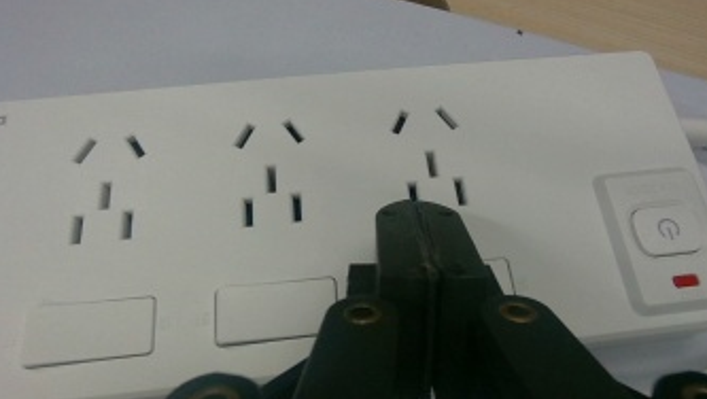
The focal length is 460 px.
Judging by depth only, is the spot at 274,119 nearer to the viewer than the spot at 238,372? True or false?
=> false
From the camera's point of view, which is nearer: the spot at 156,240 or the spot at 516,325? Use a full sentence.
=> Of the spot at 156,240 and the spot at 516,325, the lower depth value goes to the spot at 516,325.
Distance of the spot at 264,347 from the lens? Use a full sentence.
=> The camera is separated from the spot at 264,347 by 4.3 inches.
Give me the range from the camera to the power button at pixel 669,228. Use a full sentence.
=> The picture puts the power button at pixel 669,228 at a depth of 4.6 inches.
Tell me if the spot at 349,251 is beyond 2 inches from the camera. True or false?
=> true
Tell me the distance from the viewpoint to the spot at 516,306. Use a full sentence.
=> In this image, the depth of the spot at 516,306 is roughly 2.8 inches.
